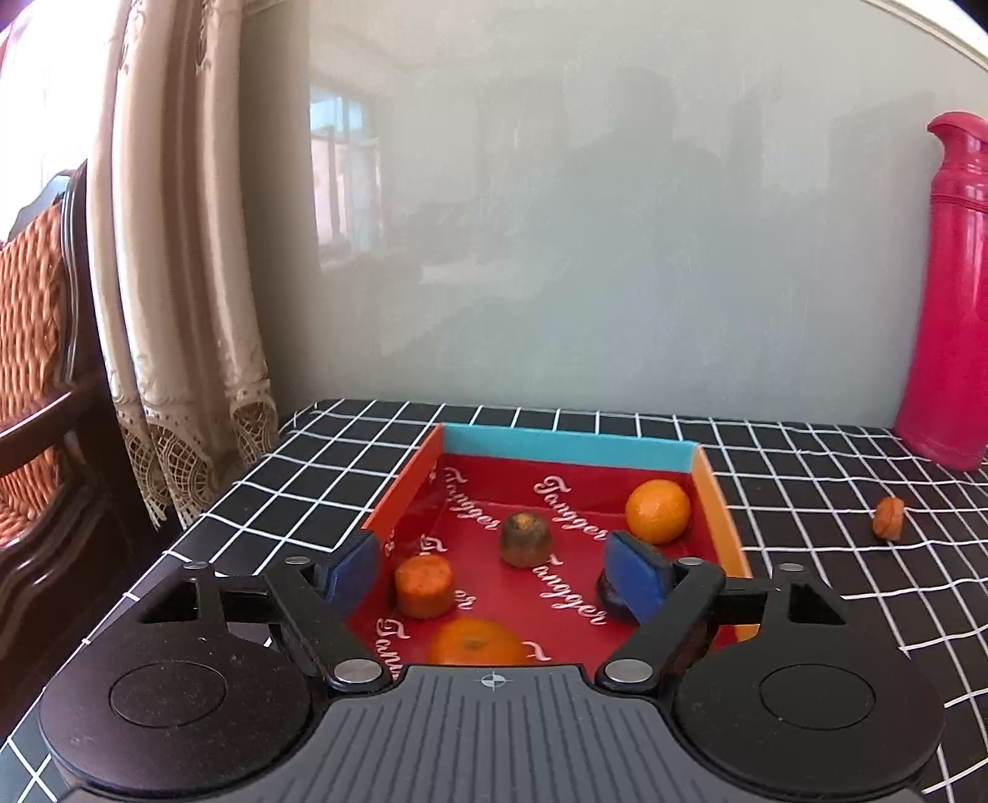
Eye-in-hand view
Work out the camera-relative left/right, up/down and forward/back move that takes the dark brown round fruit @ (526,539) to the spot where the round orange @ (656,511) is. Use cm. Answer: Right: 7.8cm, then up: 1.3cm, then forward: 0.6cm
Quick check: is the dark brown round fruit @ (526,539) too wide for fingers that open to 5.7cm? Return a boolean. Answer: False
